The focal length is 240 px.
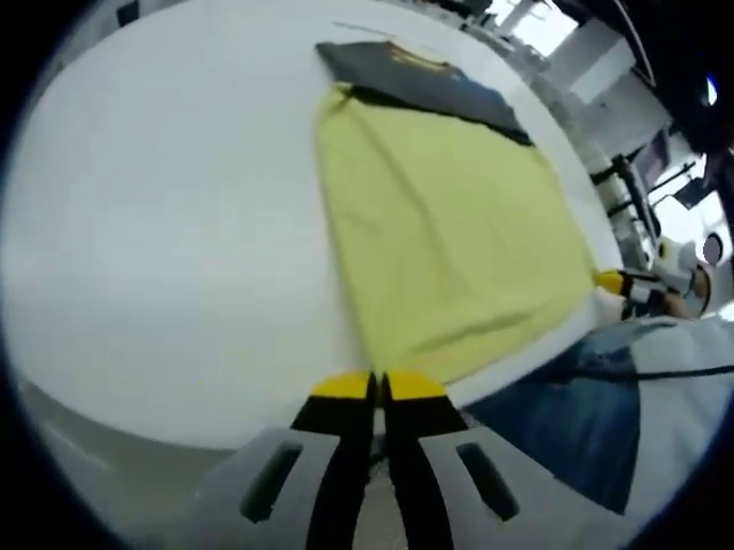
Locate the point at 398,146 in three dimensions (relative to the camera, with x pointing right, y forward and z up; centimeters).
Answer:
(1.9, 19.1, 10.6)

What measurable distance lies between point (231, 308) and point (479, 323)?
6.19 inches

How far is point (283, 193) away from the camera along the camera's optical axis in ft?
0.473

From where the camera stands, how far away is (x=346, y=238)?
0.149m

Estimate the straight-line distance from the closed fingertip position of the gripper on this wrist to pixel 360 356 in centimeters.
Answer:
0.9

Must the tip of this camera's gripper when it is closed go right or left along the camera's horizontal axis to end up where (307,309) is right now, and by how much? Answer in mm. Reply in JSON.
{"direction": "left", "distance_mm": 35}

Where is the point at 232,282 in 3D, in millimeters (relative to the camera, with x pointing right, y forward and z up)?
(-79, 118, -8)

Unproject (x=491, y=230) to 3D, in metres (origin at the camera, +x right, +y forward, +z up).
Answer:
(0.101, 0.196, 0.033)

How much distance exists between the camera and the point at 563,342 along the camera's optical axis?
0.199 m

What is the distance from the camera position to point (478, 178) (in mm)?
219

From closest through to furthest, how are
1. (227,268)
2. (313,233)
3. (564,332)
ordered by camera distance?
(227,268) → (313,233) → (564,332)

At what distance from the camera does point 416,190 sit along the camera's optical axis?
0.594 feet

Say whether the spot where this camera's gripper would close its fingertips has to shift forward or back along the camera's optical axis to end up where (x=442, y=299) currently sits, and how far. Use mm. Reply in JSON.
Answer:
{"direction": "forward", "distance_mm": 30}

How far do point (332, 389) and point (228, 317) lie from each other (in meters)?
0.068

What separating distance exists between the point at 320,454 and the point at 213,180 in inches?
6.45

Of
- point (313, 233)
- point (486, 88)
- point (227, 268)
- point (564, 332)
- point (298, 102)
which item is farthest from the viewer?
point (486, 88)

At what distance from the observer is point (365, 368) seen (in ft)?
0.424

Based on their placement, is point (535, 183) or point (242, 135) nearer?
point (242, 135)

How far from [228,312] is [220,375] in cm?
3.5

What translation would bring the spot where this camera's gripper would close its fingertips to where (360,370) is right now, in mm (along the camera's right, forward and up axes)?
(-6, 4, -7)

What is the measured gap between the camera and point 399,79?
9.07 inches

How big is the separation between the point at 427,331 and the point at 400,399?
60 mm

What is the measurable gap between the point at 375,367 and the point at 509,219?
18.8cm

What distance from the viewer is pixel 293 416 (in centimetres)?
10.8

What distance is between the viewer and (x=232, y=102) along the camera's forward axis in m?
0.151

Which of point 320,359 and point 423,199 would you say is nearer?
point 320,359

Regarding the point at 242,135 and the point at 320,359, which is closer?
the point at 320,359
